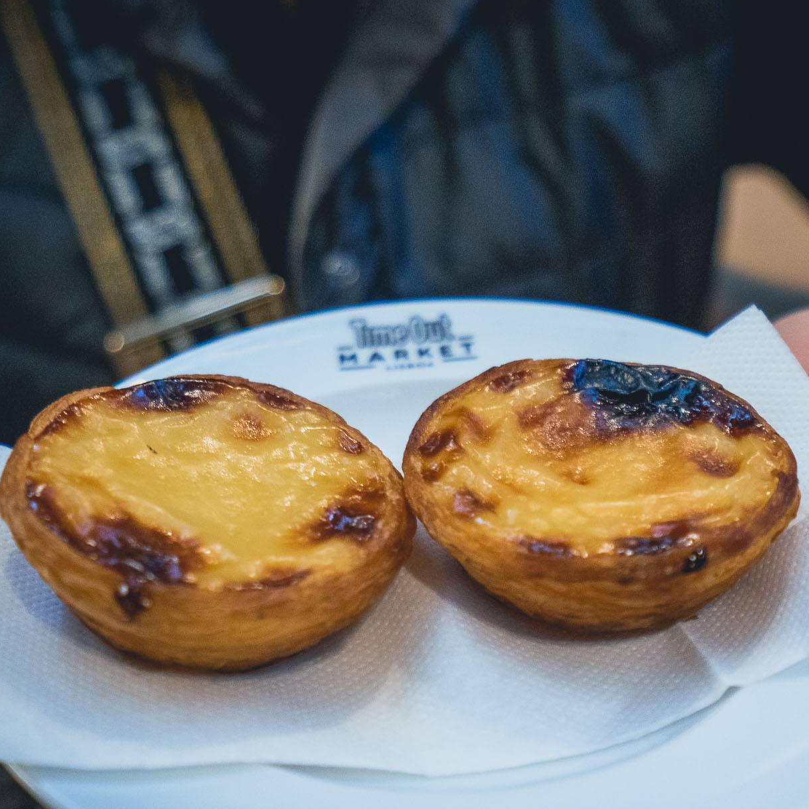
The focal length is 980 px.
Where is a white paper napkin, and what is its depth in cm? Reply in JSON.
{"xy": [421, 631], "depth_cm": 19.2}
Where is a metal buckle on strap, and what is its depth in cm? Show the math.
Position in the image: (196, 317)
Endpoints: (106, 351), (284, 286)
Apparent size = sqrt((284 - 106)^2 + (351 - 286)^2) = 189 px
Real size: about 5.7 cm
Depth = focal length * real size / apparent size = 980 * 5.7 / 189 = 29.6 cm
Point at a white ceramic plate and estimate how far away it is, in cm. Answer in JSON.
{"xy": [531, 807], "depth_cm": 15.6}
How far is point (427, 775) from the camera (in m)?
0.17
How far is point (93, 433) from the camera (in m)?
0.19
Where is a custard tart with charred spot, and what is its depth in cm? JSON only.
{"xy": [206, 516], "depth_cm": 18.0}
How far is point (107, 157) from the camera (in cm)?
28.5
